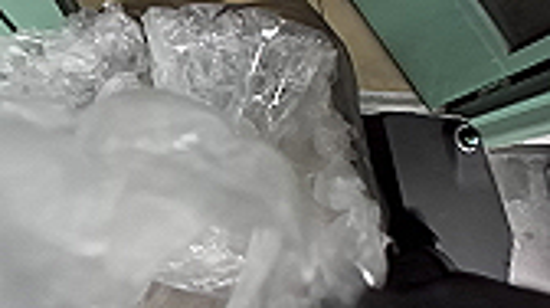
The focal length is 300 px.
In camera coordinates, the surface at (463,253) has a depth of 52cm.
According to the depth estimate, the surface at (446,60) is 88cm from the camera.
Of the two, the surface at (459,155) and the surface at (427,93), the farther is the surface at (427,93).
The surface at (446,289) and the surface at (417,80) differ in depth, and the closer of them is the surface at (446,289).
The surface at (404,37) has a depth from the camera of 93cm.
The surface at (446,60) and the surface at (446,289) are 92cm apart.
